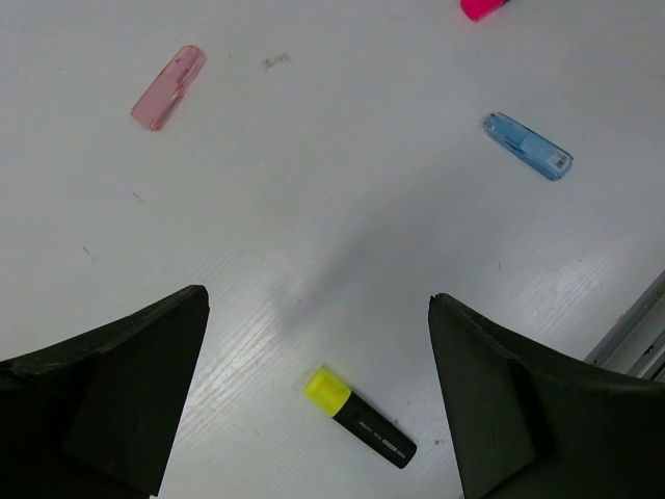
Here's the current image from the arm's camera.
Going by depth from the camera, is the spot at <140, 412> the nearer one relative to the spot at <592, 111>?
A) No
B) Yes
B
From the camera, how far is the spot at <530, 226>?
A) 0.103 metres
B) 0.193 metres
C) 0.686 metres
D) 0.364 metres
D
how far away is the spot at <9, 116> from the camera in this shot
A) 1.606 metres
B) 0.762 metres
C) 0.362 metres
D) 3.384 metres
C
